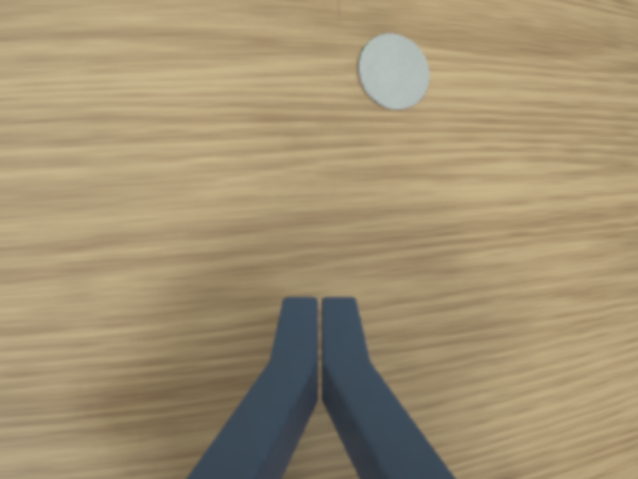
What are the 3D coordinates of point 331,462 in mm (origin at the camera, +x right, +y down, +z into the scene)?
(3, 56, 152)

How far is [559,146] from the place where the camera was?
17.5 cm

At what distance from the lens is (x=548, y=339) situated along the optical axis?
0.17 m

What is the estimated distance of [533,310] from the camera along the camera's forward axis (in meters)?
0.17

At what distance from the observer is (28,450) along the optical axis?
128 millimetres

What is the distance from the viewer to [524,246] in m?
0.17

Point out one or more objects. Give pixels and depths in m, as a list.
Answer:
- coin (393,71): 0.155 m

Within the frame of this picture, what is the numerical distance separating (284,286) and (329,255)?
0.01 meters

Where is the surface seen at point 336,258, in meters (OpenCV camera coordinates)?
(0.004, 0.005, 0.152)

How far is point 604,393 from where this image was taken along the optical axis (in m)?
0.18

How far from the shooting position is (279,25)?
0.481 feet

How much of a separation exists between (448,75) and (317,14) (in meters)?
0.04

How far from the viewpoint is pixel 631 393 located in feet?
0.61
